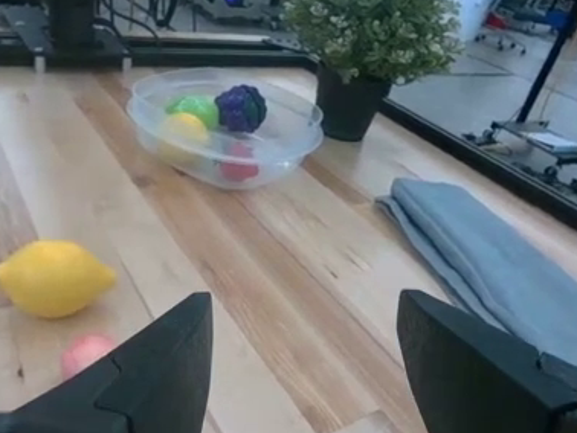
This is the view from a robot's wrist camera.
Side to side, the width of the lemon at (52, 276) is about 0.045 metres.
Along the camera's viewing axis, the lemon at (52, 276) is 0.260 metres out.
